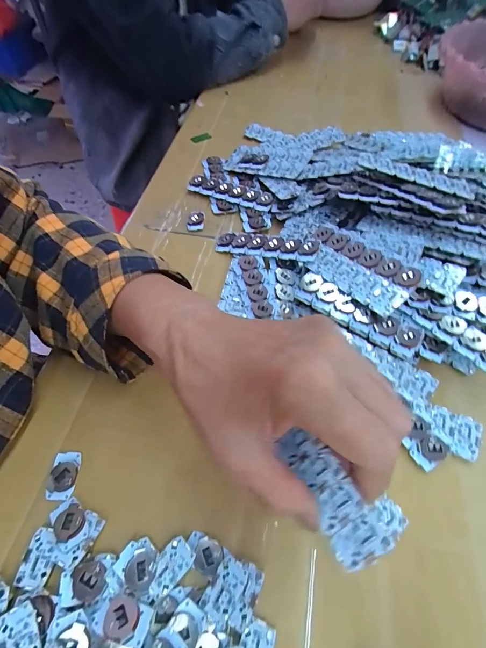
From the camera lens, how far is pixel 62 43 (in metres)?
0.633

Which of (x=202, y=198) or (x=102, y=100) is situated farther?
(x=102, y=100)

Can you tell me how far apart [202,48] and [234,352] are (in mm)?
557

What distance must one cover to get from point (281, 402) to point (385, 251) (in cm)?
20.8

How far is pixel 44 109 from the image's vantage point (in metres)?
1.697

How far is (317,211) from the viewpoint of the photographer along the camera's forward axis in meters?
0.355

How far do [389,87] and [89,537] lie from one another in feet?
2.961

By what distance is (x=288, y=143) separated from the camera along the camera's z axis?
0.434 meters

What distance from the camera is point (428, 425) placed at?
0.779 feet

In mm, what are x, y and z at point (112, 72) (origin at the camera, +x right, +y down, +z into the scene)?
(-246, -475, 611)

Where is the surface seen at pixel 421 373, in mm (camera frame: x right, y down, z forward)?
(142, 39, 258)

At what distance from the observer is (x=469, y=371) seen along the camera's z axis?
0.885ft

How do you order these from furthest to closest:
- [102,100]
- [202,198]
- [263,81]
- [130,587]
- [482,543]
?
[102,100]
[263,81]
[202,198]
[482,543]
[130,587]

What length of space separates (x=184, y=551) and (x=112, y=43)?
76.4 cm

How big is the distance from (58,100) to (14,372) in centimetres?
197.7

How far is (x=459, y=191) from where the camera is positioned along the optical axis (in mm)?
288

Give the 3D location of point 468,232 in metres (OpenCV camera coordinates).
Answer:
(0.190, -0.077, 0.274)

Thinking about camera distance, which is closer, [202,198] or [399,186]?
[399,186]

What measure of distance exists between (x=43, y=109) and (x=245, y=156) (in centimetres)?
188.6

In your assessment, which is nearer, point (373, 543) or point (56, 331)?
point (373, 543)

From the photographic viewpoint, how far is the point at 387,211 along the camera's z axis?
0.301m

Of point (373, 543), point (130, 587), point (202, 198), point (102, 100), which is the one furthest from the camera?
point (102, 100)

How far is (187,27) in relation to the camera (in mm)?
477
